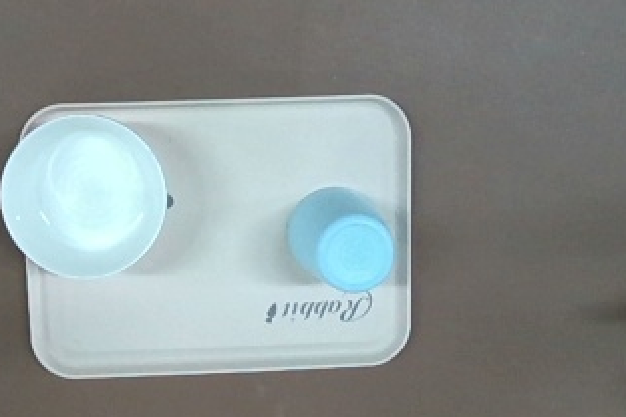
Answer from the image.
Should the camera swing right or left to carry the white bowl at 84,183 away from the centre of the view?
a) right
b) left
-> a
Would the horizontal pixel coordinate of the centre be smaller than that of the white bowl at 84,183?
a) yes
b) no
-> b
